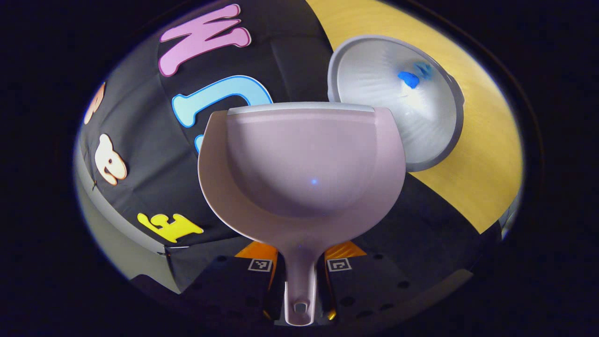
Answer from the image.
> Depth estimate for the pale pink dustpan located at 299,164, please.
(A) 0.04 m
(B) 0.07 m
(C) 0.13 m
C
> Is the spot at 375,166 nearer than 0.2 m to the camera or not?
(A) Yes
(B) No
A
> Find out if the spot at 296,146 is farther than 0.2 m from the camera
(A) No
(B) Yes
A
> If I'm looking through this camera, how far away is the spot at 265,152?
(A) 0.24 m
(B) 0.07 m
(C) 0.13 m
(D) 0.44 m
C
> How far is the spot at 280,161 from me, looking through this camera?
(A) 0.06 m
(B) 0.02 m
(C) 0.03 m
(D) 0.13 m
D
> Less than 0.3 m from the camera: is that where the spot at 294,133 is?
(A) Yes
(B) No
A
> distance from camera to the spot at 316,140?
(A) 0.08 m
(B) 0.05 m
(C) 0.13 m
C
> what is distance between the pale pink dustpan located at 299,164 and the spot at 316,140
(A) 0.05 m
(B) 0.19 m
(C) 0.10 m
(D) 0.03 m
D
